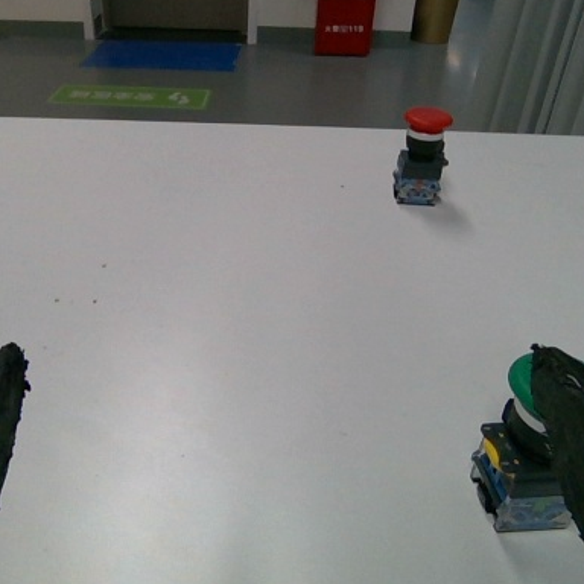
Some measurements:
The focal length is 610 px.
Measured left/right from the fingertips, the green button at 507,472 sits 103 millimetres to the right.
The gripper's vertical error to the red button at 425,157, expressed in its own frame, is 123 millimetres down.
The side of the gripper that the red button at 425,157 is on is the right.
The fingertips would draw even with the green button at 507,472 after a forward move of 78 millimetres.
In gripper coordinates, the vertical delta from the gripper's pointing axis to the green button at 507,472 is 128 millimetres down.
